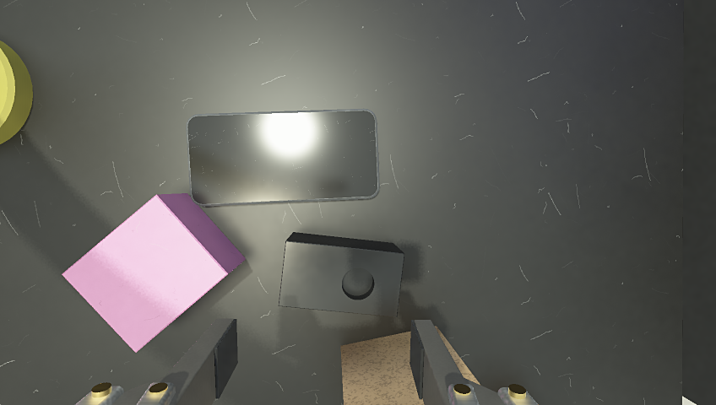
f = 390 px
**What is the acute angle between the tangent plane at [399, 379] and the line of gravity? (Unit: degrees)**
Approximately 0 degrees.

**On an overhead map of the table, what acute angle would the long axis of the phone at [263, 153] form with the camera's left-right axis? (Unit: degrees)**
Approximately 3 degrees.

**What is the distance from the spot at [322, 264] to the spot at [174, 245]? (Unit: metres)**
Approximately 0.099 m.

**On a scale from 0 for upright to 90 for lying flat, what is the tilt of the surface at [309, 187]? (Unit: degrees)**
Approximately 90 degrees.

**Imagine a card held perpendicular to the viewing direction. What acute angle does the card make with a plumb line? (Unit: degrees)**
Approximately 86 degrees.

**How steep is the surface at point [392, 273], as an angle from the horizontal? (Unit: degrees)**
Approximately 0 degrees.

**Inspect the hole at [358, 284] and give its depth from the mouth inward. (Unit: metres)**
Approximately 0.011 m.

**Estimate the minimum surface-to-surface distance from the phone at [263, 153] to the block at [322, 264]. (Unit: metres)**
Approximately 0.025 m.

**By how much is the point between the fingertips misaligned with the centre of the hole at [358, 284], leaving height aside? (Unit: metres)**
Approximately 0.022 m.

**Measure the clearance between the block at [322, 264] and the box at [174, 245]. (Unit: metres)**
Approximately 0.035 m.

